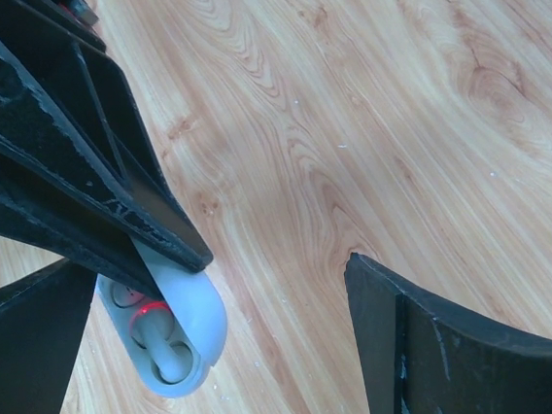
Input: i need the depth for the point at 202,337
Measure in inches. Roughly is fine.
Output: 5 in
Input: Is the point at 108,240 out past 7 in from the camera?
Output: no
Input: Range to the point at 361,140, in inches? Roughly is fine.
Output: 15 in
